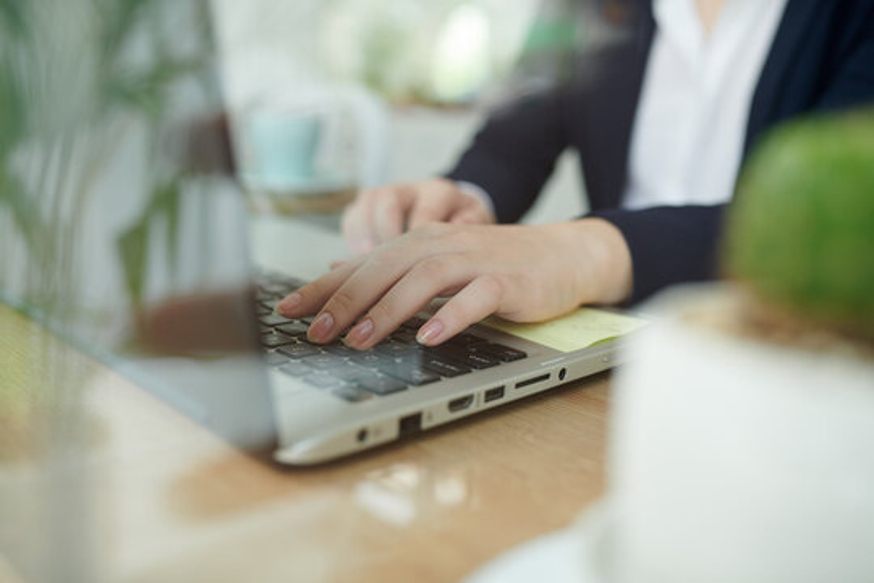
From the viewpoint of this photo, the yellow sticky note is 57.8 cm away.
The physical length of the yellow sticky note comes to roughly 8.0 cm.
